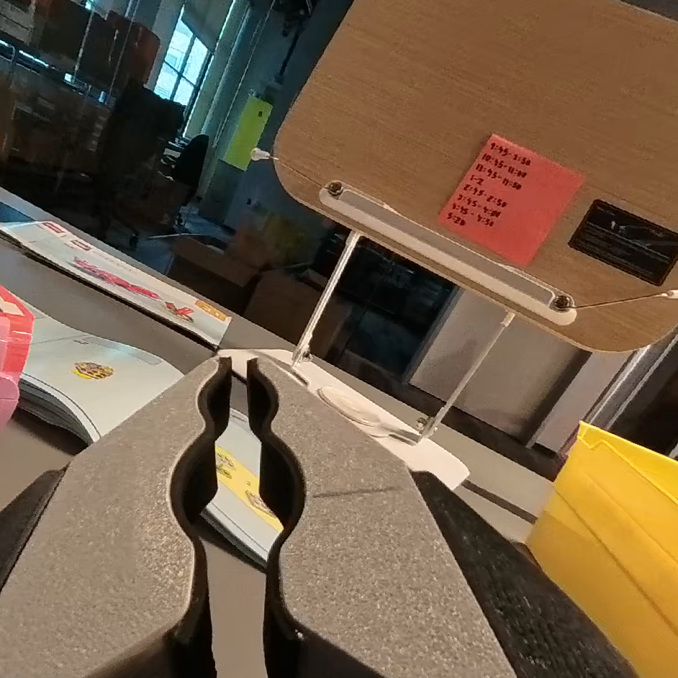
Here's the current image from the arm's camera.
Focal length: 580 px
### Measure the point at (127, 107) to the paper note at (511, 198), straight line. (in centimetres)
386.6 centimetres

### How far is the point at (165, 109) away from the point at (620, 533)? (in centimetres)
407.1 centimetres

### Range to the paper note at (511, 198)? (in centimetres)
49.7 centimetres

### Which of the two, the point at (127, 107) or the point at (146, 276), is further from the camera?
The point at (127, 107)

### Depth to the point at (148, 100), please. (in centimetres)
380.4 centimetres

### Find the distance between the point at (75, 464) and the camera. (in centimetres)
8.9 centimetres

